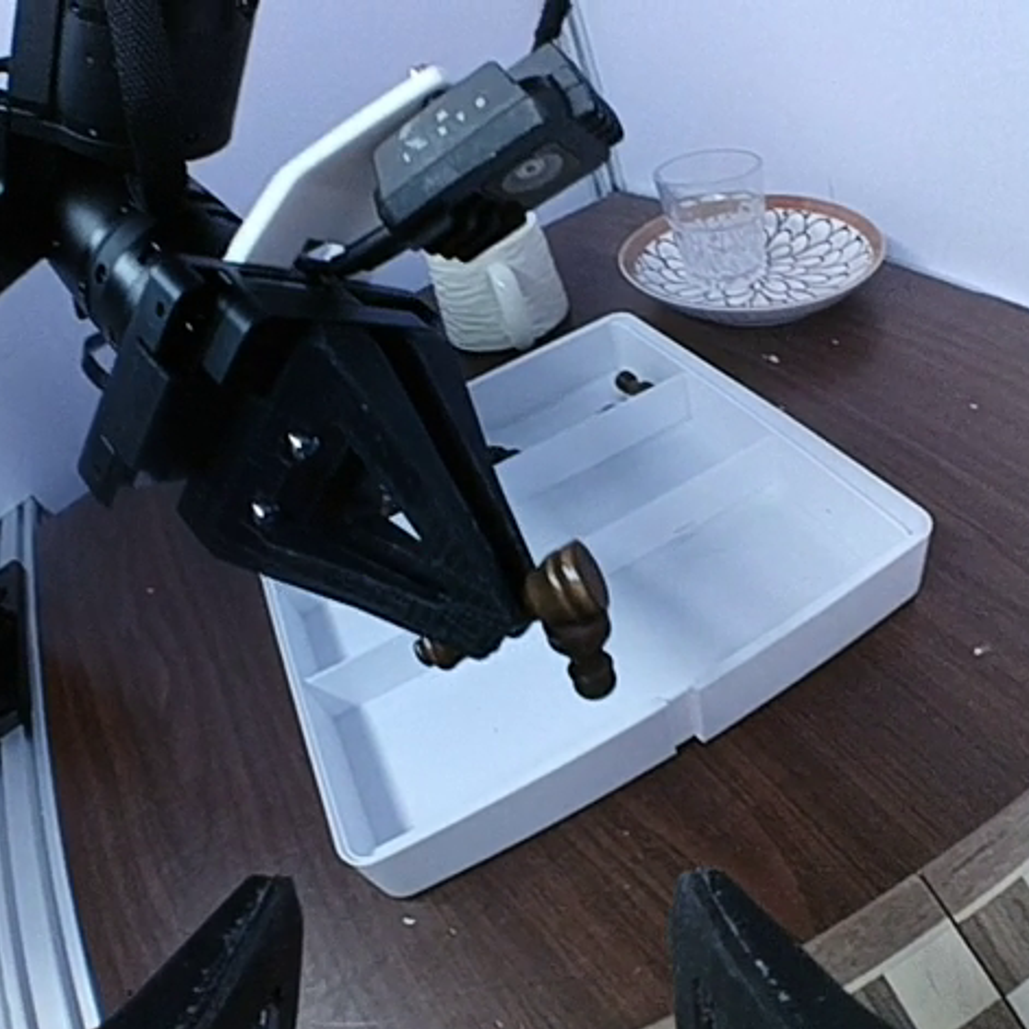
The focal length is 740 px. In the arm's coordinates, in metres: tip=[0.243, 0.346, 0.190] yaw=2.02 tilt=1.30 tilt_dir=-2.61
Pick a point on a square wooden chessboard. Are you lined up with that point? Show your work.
Square wooden chessboard: at (1023, 940)
Going straight down, the gripper lands: below the picture
Error right in the picture ≈ 0.132 m
Error up in the picture ≈ 0.003 m
Picture right, in the arm's axes = (cos(yaw), sin(yaw)) = (cos(2.02), sin(2.02)) = (-0.434, 0.901)
Picture up, in the arm's axes = (-sin(yaw), cos(yaw)) = (-0.901, -0.434)
Move = error right × picture right + error up × picture up = 0.132 × (-0.434, 0.901) + 0.003 × (-0.901, -0.434) = (-0.060, 0.118) m
New position = tip + move = (0.243, 0.346) + (-0.060, 0.118) = (0.183, 0.464) m
Distance to move = √((-0.060)² + 0.118²) = 0.132 m
Lined up (within 0.02 m)? 0.132 ≥ 0.02, so no
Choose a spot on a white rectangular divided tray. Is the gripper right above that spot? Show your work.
White rectangular divided tray: at (752, 551)
Going straight down, the gripper lands: below the picture
Error right in the picture ≈ 0.089 m
Error up in the picture ≈ 0.218 m
Picture right, in the arm's axes = (cos(yaw), sin(yaw)) = (cos(2.02), sin(2.02)) = (-0.434, 0.901)
Picture up, in the arm's axes = (-sin(yaw), cos(yaw)) = (-0.901, -0.434)
Move = error right × picture right + error up × picture up = 0.089 × (-0.434, 0.901) + 0.218 × (-0.901, -0.434) = (-0.235, -0.014) m
New position = tip + move = (0.243, 0.346) + (-0.235, -0.014) = (0.008, 0.332) m
Distance to move = √((-0.235)² + (-0.014)²) = 0.235 m
Lined up (within 0.02 m)? 0.235 ≥ 0.02, so no
